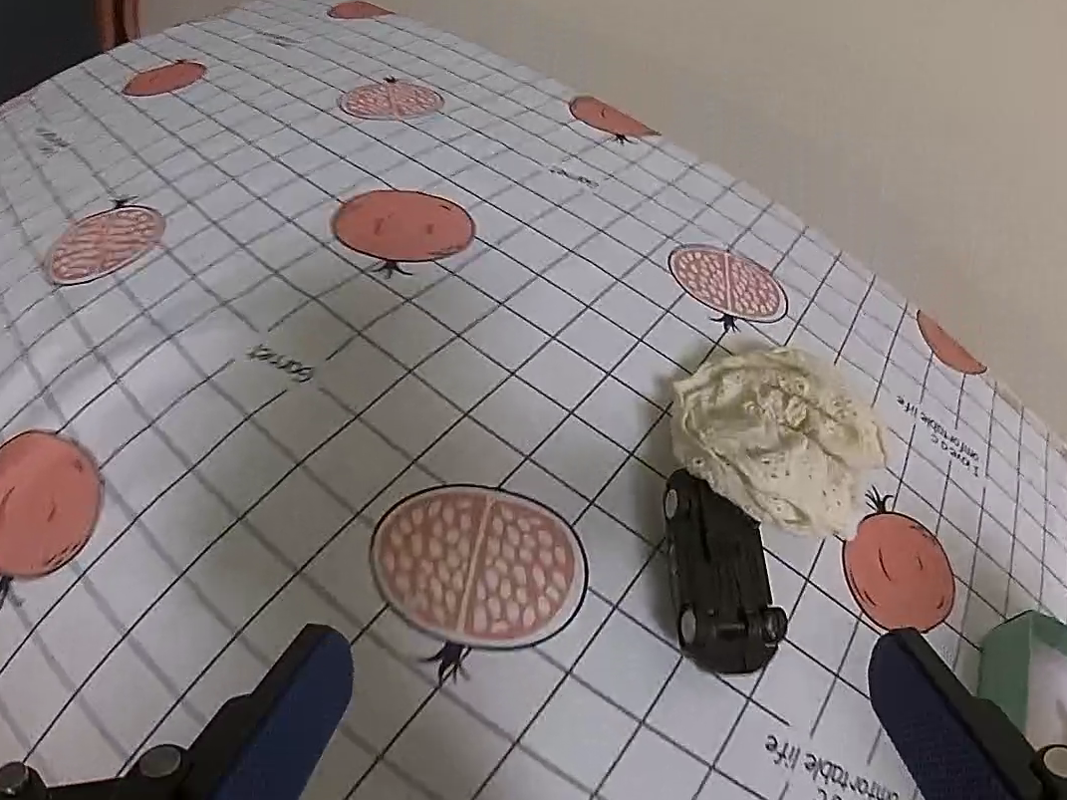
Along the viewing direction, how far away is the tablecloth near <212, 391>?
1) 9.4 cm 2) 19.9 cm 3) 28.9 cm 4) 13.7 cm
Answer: 2
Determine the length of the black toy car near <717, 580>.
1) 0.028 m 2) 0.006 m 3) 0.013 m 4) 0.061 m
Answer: 4
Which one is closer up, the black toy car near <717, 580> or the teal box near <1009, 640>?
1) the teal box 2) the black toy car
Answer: 2
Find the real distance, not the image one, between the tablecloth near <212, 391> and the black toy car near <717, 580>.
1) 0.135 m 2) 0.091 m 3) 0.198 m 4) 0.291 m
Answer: 3
